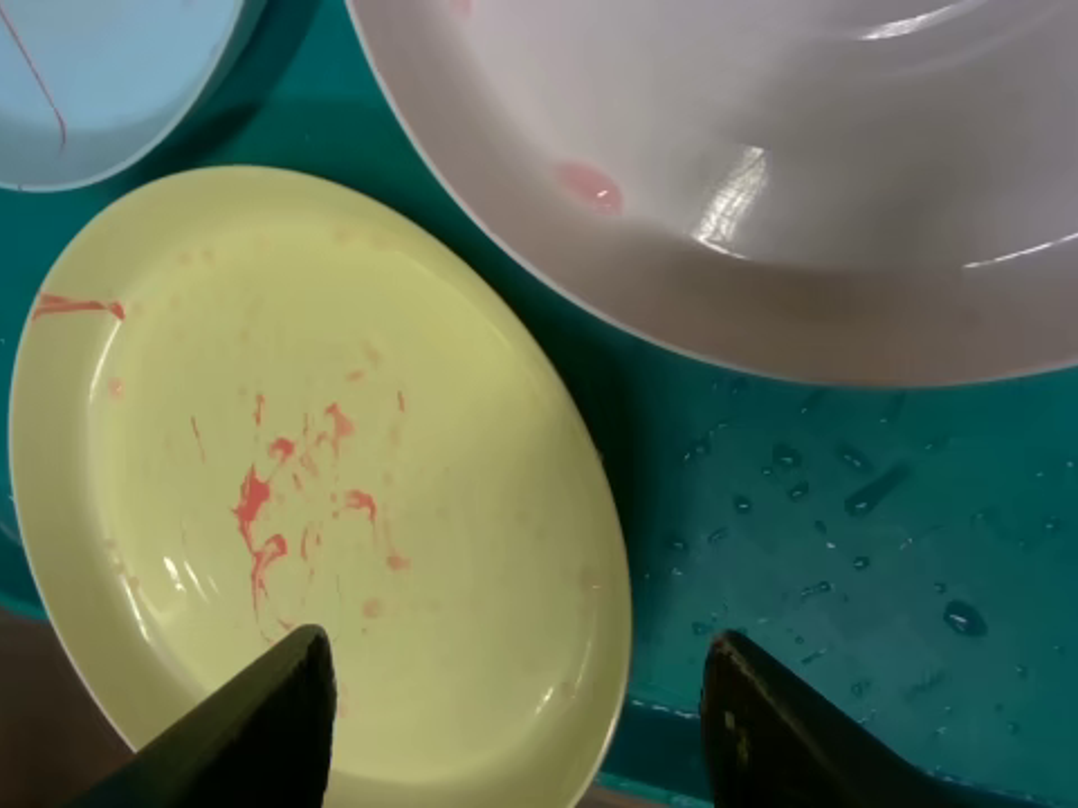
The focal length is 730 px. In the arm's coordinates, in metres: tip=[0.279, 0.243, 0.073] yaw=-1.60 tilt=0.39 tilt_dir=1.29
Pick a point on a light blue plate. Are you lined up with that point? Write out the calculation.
Light blue plate: pixel (30, 79)
Going straight down, the gripper lands at: (643, 451)
Gap right in the picture ≈ -0.173 m
Gap up in the picture ≈ 0.083 m
Picture right, in the arm's axes = (cos(yaw), sin(yaw)) = (cos(-1.60), sin(-1.60)) = (-0.029, -1.000)
Picture up, in the arm's axes = (-sin(yaw), cos(yaw)) = (1.000, -0.029)
Move = gap right × picture right + gap up × picture up = -0.173 × (-0.029, -1.000) + 0.083 × (1.000, -0.029) = (0.088, 0.171) m
Goal = tip + move = (0.279, 0.243) + (0.088, 0.171) = (0.367, 0.414) m
Distance to move = √(0.088² + 0.171²) = 0.192 m
Lined up (within 0.02 m)? 0.192 ≥ 0.02, so no
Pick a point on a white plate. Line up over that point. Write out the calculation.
White plate: pixel (859, 205)
Going straight down, the gripper lands at: (643, 451)
Gap right in the picture ≈ 0.036 m
Gap up in the picture ≈ 0.055 m
Picture right, in the arm's axes = (cos(yaw), sin(yaw)) = (cos(-1.60), sin(-1.60)) = (-0.029, -1.000)
Picture up, in the arm's axes = (-sin(yaw), cos(yaw)) = (1.000, -0.029)
Move = gap right × picture right + gap up × picture up = 0.036 × (-0.029, -1.000) + 0.055 × (1.000, -0.029) = (0.054, -0.038) m
Goal = tip + move = (0.279, 0.243) + (0.054, -0.038) = (0.333, 0.205) m
Distance to move = √(0.054² + (-0.038)²) = 0.066 m
Lined up already (within 0.02 m)? 0.066 ≥ 0.02, so no
